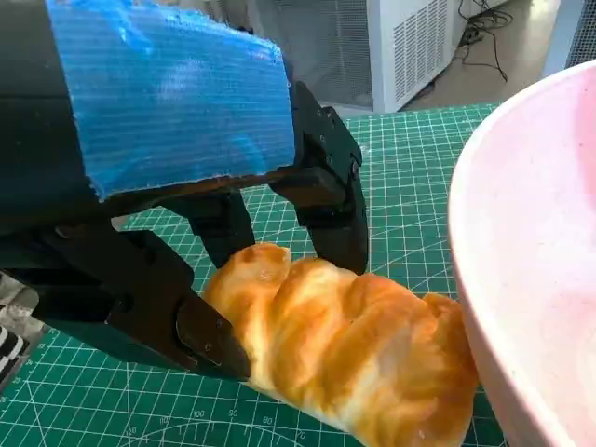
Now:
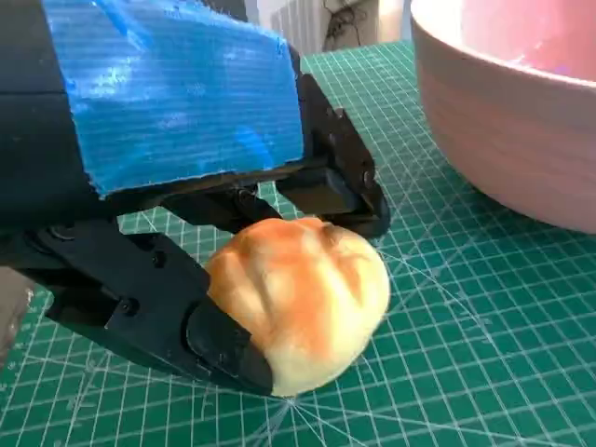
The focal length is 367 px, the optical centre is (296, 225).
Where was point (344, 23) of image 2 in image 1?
[482, 30]
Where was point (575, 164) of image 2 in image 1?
out of view
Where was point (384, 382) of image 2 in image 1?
out of view
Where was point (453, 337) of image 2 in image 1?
out of view
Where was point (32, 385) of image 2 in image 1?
out of view
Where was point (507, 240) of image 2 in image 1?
out of view
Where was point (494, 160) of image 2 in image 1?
out of view
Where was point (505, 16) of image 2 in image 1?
out of view
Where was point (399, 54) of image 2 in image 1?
hidden
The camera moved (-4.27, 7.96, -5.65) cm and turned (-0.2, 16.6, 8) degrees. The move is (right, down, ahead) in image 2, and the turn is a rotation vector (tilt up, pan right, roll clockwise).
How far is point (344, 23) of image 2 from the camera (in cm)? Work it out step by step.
In image 1: (482, 30)
Lens distortion: small
Corrected for the turn = (482, 30) rotated by (0.2, -16.6, -8) degrees = (337, 30)
Shift in x = 337 - 344 = -7 px, too small to triangulate
Estimated depth ≈ 209.1 cm
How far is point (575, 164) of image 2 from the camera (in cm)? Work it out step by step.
In image 1: out of view, so can't triangulate
Estimated depth ≈ 12.6 cm
